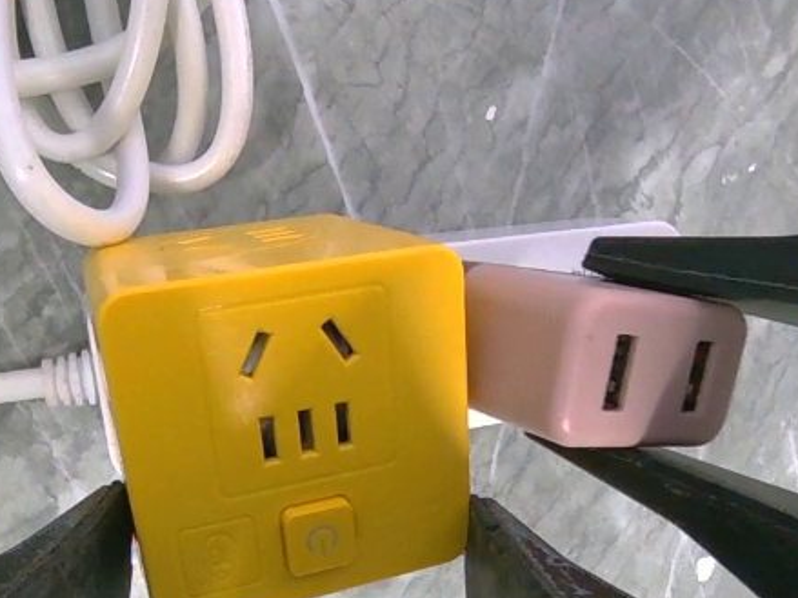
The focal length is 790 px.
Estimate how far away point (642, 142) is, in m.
0.24
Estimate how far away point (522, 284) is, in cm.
13.3
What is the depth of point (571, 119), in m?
0.23
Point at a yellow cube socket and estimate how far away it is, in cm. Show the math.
Position in the image: (282, 328)
Endpoints: (119, 443), (463, 366)
Size in the image = sqrt((463 - 119)^2 + (443 - 366)^2) = 353 px
Actual size: about 5.8 cm
Depth = focal length * actual size / size in the image = 790 * 5.8 / 353 = 13.0 cm
